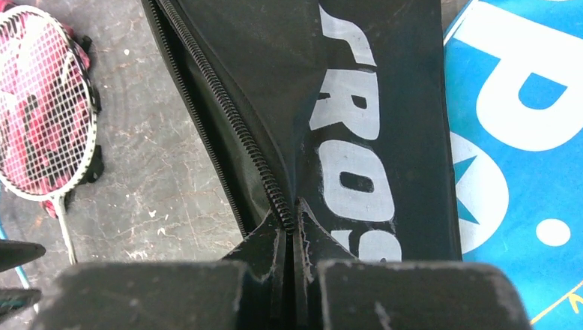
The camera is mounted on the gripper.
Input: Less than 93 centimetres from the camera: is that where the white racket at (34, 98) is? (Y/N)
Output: Y.
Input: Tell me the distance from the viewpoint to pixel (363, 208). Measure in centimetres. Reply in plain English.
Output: Relative to the camera, pixel (363, 208) sits at a depth of 22.6 centimetres.
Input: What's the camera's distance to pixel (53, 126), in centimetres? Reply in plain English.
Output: The depth of pixel (53, 126) is 41.4 centimetres.
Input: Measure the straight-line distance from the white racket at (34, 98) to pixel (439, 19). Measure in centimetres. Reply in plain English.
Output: The direct distance between the white racket at (34, 98) and pixel (439, 19) works out to 46.4 centimetres.
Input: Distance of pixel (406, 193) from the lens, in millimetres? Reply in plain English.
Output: From where the picture was taken, pixel (406, 193) is about 229 millimetres away.
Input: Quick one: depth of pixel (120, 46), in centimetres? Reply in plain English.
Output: Seen from the camera, pixel (120, 46) lies at a depth of 40.8 centimetres.
